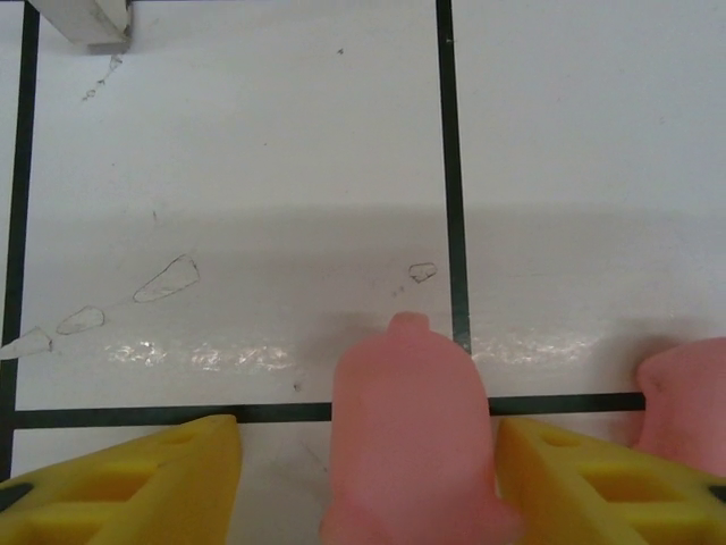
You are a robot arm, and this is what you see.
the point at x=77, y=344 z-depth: 9.8 cm
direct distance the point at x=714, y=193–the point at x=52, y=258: 15.4 cm
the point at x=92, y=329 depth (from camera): 9.9 cm
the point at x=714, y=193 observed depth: 10.5 cm
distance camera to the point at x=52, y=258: 10.1 cm
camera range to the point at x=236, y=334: 9.9 cm
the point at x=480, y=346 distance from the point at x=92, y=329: 8.6 cm
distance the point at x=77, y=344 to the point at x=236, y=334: 3.5 cm
